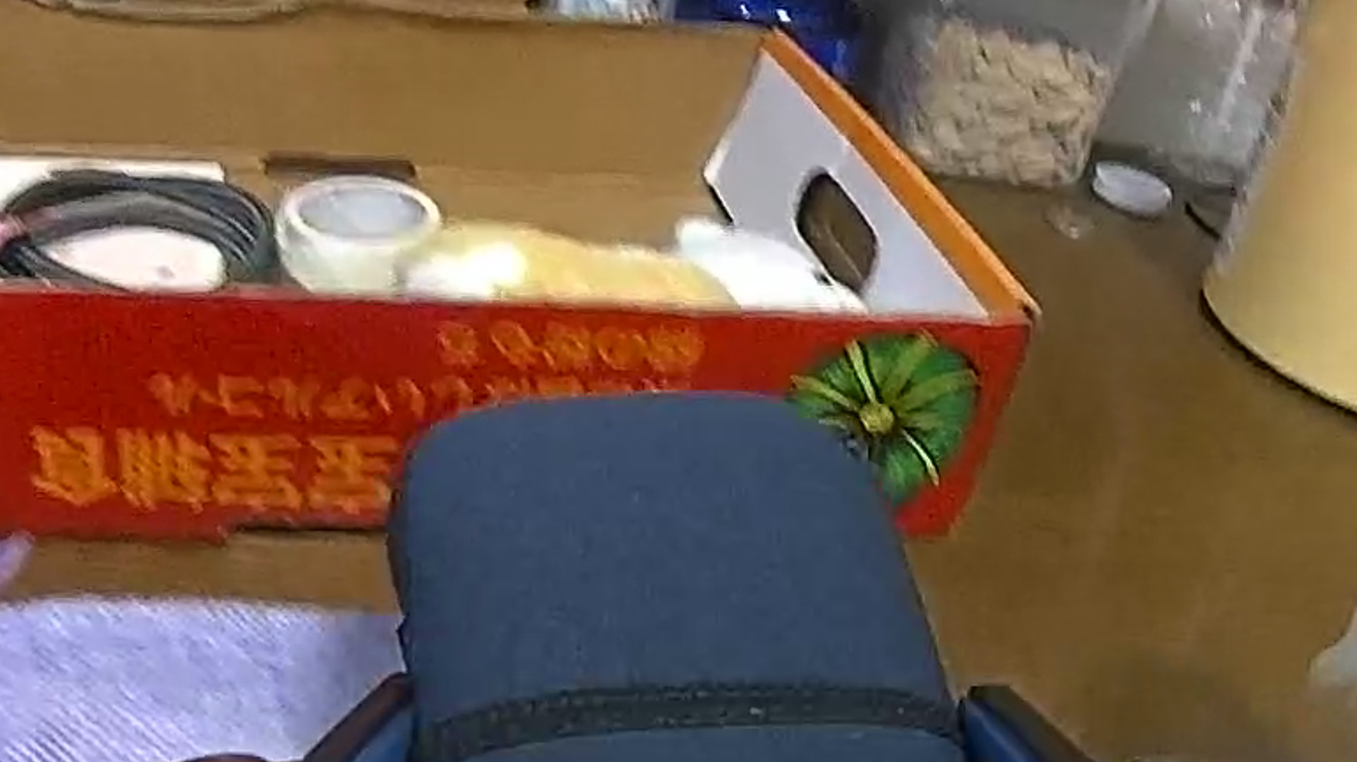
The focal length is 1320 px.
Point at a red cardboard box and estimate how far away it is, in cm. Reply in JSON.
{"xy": [344, 424], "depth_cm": 28.5}
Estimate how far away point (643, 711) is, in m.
0.126
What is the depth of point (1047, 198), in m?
0.605
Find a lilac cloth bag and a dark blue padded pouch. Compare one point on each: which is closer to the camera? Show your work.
Lilac cloth bag: pixel (97, 697), depth ~ 20.1 cm
Dark blue padded pouch: pixel (662, 618), depth ~ 13.6 cm
Comparison: 13.6 < 20.1
Closer to the camera: dark blue padded pouch
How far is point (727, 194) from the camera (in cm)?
51.1
